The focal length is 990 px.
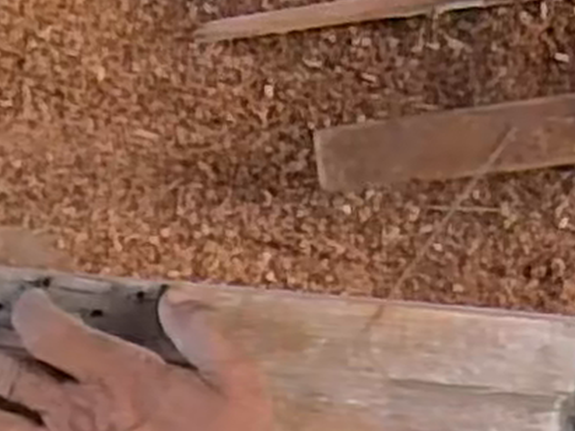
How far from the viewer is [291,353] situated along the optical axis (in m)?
0.485

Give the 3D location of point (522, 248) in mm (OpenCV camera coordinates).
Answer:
(126, 17, 524)

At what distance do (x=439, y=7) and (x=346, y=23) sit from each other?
5.0 cm

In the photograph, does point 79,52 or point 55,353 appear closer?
point 55,353

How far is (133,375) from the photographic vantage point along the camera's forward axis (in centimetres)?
46.1

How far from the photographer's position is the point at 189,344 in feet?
1.539

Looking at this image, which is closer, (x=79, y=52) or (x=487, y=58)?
(x=487, y=58)

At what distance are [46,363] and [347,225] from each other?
0.173 meters

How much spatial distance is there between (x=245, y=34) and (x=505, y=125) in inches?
5.76

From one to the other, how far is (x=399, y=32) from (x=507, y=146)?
8.1 centimetres

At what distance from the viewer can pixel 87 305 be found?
0.511 metres

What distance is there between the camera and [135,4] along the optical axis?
0.555 m

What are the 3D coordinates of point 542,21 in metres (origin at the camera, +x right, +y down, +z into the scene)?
(0.121, -0.092, 0.468)

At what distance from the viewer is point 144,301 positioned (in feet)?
1.656

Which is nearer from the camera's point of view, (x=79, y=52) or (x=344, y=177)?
(x=344, y=177)

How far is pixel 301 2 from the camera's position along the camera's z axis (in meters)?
0.517

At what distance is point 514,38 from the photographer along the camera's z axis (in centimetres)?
47.4

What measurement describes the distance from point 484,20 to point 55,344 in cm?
25.5

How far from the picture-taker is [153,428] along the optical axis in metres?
0.450

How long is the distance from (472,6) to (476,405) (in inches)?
7.43

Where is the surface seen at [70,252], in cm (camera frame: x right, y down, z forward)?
(-12.4, 2.2, 58.3)
